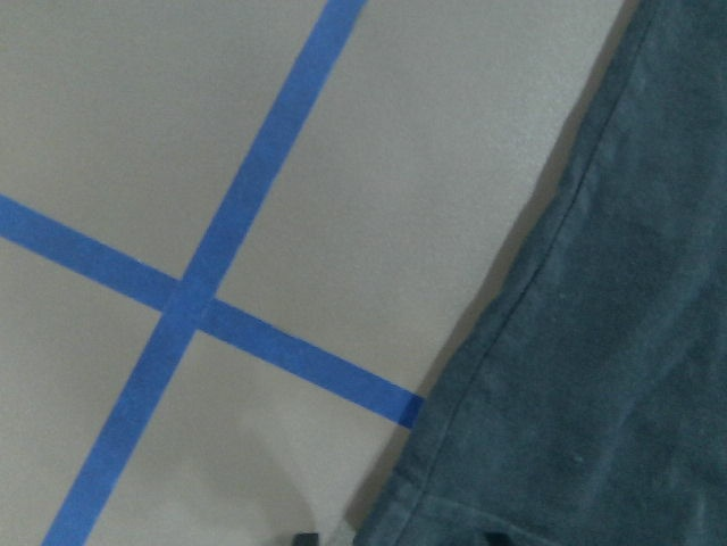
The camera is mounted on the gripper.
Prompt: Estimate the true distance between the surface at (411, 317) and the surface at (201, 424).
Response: Approx. 67 millimetres.

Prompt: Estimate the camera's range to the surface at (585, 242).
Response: Approx. 160 millimetres.

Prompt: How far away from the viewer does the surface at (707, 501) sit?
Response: Approx. 166 millimetres.

